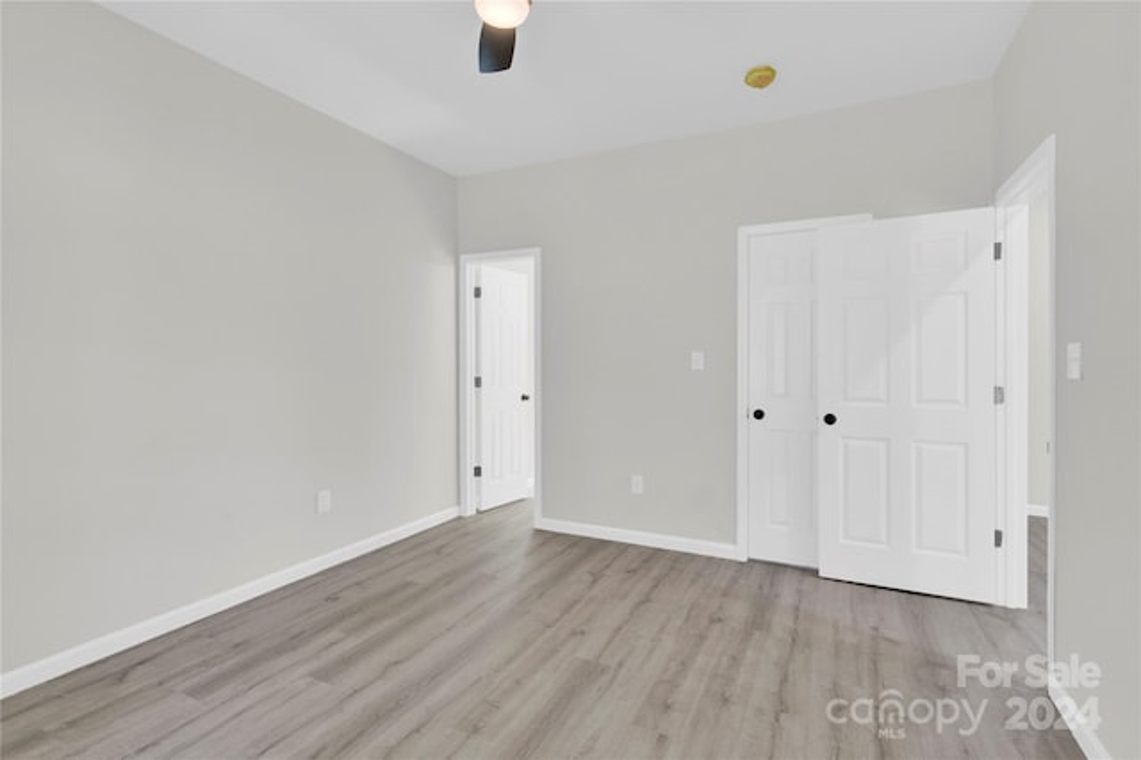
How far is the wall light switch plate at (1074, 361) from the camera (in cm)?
188.0
